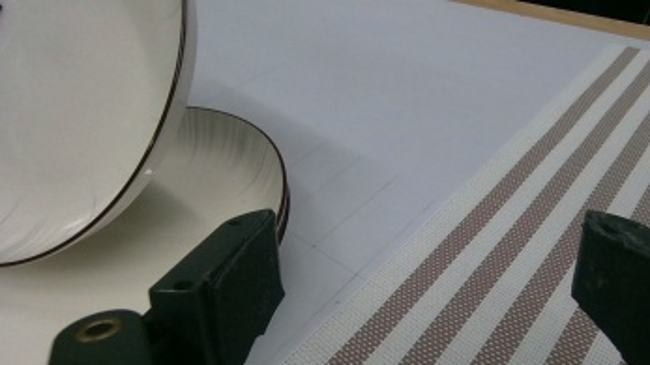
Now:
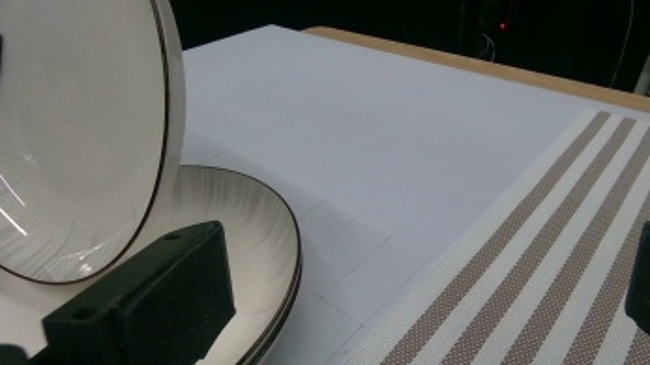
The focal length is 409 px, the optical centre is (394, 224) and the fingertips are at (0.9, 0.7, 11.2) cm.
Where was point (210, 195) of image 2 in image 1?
[198, 137]
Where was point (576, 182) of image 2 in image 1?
[597, 123]
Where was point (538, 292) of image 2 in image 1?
[549, 242]
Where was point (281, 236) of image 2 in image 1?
[268, 179]
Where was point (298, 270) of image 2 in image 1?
[283, 214]
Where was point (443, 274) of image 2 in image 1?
[442, 224]
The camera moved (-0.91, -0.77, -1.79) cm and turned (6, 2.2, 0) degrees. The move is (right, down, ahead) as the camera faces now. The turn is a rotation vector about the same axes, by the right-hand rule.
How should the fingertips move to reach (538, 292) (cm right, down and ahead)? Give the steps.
Match in image 1: (549, 242)
Lens distortion: small
With the camera's turn undone = (549, 242) rotated by (-6, -2.2, 0) degrees = (533, 285)
Parallax in y = 285 − 292 = -7 px, too small to triangulate
Estimated depth ≈ 22.1 cm
Right of the camera = (x − centre x) × depth / focal length = (538 − 394) × 22.1 / 409 = 7.8 cm
Down from the camera = (y − centre y) × depth / focal length = (292 − 224) × 22.1 / 409 = 3.7 cm
From the fingertips = (right, down, depth) − fingertips = (7.8, 3.7, 22.1) − (0.9, 0.7, 11.2) = (6.9, 3.0, 10.9) cm
Between the fingers? no
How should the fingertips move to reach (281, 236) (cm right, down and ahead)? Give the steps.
Match in image 1: (268, 179)
Lens distortion: small
With the camera's turn undone = (268, 179) rotated by (-6, -2.2, 0) degrees = (251, 222)
Parallax in x = 251 − 281 = -30 px
Pixels from centre = 251 − 394 = -143 px
Depth = (focal length × move right − pixels from centre × move ahead) / parallax = (409 × (-0.91) − (-143) × (-1.79)) / (-30) = (-372.19 − 255.97) / (-30) = -628.16 / (-30) = 20.9 cm
Right of the camera = (x − centre x) × depth / focal length = (281 − 394) × 20.9 / 409 = -5.8 cm
Down from the camera = (y − centre y) × depth / focal length = (236 − 224) × 20.9 / 409 = 0.6 cm
From the fingertips = (right, down, depth) − fingertips = (-5.8, 0.6, 20.9) − (0.9, 0.7, 11.2) = (-6.7, -0.1, 9.7) cm
Between the fingers? no
